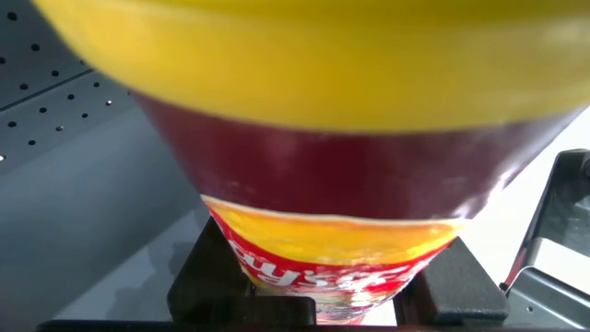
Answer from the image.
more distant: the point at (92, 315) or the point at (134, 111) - The point at (134, 111).
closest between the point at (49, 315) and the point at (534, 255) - The point at (49, 315).
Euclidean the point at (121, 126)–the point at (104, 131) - 16mm.
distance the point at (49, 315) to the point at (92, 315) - 28mm.
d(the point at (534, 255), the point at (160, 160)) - 435mm.
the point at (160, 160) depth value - 292mm.
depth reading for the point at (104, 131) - 307mm.
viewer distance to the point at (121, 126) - 312mm.
